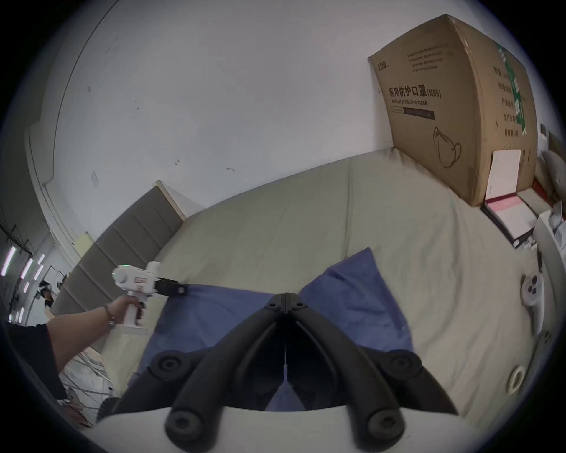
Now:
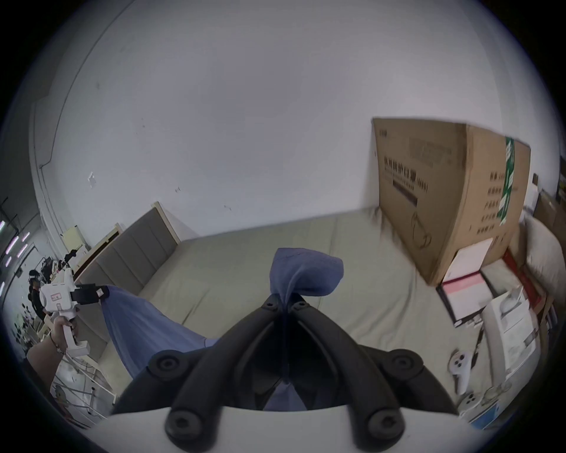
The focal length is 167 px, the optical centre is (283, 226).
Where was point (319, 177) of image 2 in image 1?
[324, 119]
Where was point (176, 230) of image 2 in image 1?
[180, 206]
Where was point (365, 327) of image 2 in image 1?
[415, 254]
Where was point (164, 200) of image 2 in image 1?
[165, 177]
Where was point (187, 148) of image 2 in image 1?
[183, 116]
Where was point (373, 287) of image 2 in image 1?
[410, 211]
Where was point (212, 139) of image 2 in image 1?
[207, 101]
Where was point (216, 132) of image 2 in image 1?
[210, 93]
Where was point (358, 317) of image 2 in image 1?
[402, 244]
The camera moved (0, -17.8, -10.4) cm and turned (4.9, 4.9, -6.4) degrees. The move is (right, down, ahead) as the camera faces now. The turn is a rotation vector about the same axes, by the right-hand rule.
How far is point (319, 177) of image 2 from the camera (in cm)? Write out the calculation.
Same point in image 1: (324, 119)
Lens distortion: too large to triangulate
Estimated depth ≈ 87.0 cm
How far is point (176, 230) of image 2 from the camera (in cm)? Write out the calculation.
Same point in image 1: (180, 206)
Lens distortion: too large to triangulate
Estimated depth ≈ 119.1 cm
